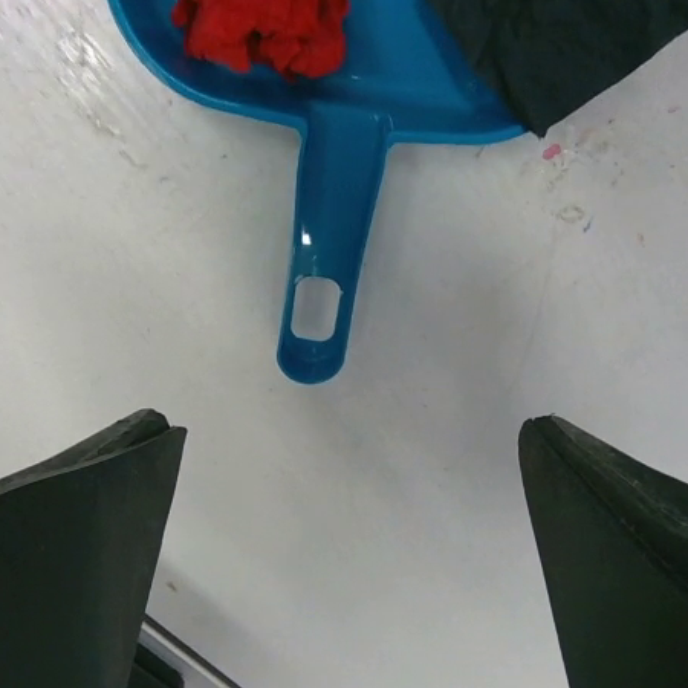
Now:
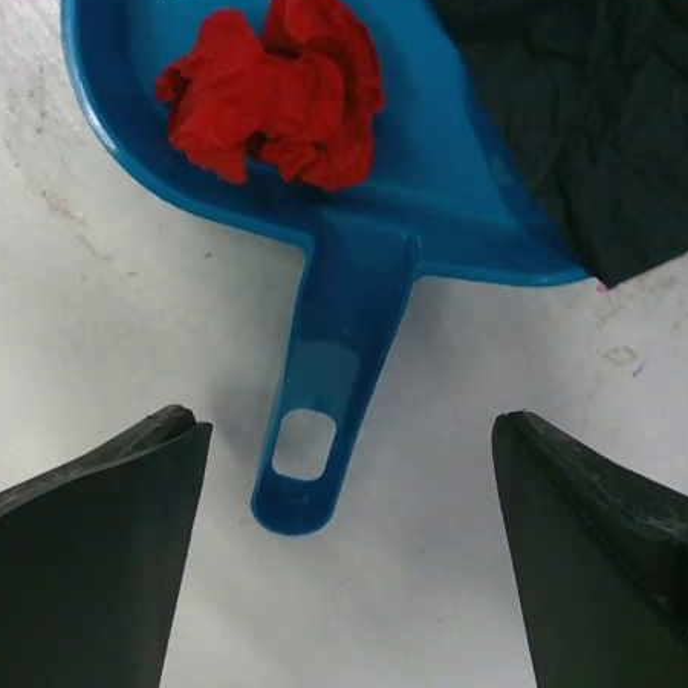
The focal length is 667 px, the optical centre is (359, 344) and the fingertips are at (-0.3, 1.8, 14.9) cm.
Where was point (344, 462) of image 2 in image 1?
[348, 322]
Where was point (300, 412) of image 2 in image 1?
[310, 279]
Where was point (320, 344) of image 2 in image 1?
[318, 223]
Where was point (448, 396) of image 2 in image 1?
[430, 258]
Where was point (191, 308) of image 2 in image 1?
[213, 204]
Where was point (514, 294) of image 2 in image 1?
[474, 164]
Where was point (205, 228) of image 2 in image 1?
[220, 131]
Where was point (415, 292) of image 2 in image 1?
[389, 163]
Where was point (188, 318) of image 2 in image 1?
[211, 213]
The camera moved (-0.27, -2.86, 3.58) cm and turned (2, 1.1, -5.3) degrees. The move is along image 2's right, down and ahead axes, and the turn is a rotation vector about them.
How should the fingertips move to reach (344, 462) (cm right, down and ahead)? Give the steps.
Same point in image 1: (348, 322)
Lens distortion: small
Without the rotation = (348, 322) rotated by (-2, -1.1, 5.3) degrees = (336, 344)
Disparity in y = 344 - 462 = -118 px
Pixels from centre = 344 - 344 = 0 px
Depth = (focal length * move down - pixels from centre * move ahead) / disparity = (667 * (-2.86) - 0 * 3.58) / (-118) = (-1907.62 - 0) / (-118) = -1907.62 / (-118) = 16.2 cm
Right of the camera = (x - centre x) * depth / focal length = (344 - 359) * 16.2 / 667 = -0.4 cm
Down from the camera = (y - centre y) * depth / focal length = (462 - 344) * 16.2 / 667 = 2.9 cm
From the fingertips = (right, down, depth) - fingertips = (-0.4, 2.9, 16.2) - (-0.3, 1.8, 14.9) = (-0.1, 1.1, 1.3) cm
Is that point where the fingertips would close? maybe
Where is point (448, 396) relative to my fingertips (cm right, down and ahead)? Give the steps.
Same point in image 1: (430, 258)
Lens distortion: small
Without the rotation = (430, 258) rotated by (-2, -1.1, 5.3) degrees = (423, 288)
Disparity in y = 288 - 396 = -108 px
Pixels from centre = 288 - 344 = -56 px
Depth = (focal length * move down - pixels from centre * move ahead) / disparity = (667 * (-2.86) - (-56) * 3.58) / (-108) = (-1907.62 - (-200.48)) / (-108) = -1707.14 / (-108) = 15.8 cm
Right of the camera = (x - centre x) * depth / focal length = (448 - 359) * 15.8 / 667 = 2.1 cm
Down from the camera = (y - centre y) * depth / focal length = (396 - 344) * 15.8 / 667 = 1.2 cm
From the fingertips = (right, down, depth) - fingertips = (2.1, 1.2, 15.8) - (-0.3, 1.8, 14.9) = (2.4, -0.6, 0.9) cm
Is that point where the fingertips would close? maybe
